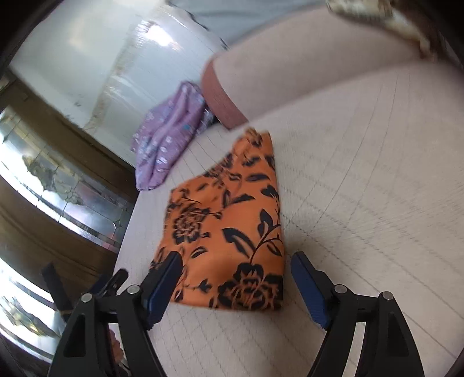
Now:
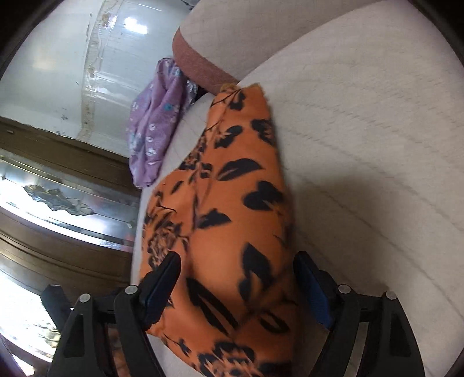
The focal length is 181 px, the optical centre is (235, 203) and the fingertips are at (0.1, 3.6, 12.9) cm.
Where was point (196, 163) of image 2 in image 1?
[220, 174]
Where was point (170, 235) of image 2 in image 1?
[198, 215]
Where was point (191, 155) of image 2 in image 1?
[215, 168]
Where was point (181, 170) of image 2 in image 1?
[205, 177]
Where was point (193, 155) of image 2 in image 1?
[217, 168]
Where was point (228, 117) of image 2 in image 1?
[252, 150]
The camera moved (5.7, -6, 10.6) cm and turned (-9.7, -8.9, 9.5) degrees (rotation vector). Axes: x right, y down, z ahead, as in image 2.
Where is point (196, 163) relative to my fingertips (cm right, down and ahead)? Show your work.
In image 1: (220, 174)
Lens distortion: small
Corrected for the turn = (220, 174) rotated by (9.7, 8.9, -9.5) degrees = (241, 142)
Parallax in x = 241 - 196 = 45 px
Pixels from centre = 241 - 235 = 6 px
Depth = (focal length * move right - pixels from centre * move ahead) / parallax = (181 * 5.7 - 6 * 10.6) / 45 = (1031.7 - 63.6) / 45 = 968.1 / 45 = 21.5 cm
Right of the camera ~ -4.8 cm
Down from the camera ~ -5.0 cm
From the fingertips = (right, down, depth) - fingertips = (-4.8, -5.0, 21.5) - (0.1, 3.6, 12.9) = (-4.9, -8.6, 8.6) cm
Between the fingers? no
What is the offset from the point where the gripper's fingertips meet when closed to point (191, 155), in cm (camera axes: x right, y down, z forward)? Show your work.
In image 1: (215, 168)
Lens distortion: small
Corrected for the turn = (215, 168) rotated by (9.7, 8.9, -9.5) degrees = (235, 137)
Parallax in x = 235 - 191 = 44 px
Pixels from centre = 235 - 235 = 0 px
Depth = (focal length * move right - pixels from centre * move ahead) / parallax = (181 * 5.7 - 0 * 10.6) / 44 = (1031.7 - 0) / 44 = 1031.7 / 44 = 23.4 cm
Right of the camera ~ -6.0 cm
Down from the camera ~ -6.6 cm
From the fingertips = (right, down, depth) - fingertips = (-6.0, -6.6, 23.4) - (0.1, 3.6, 12.9) = (-6.1, -10.2, 10.5) cm
Between the fingers? no
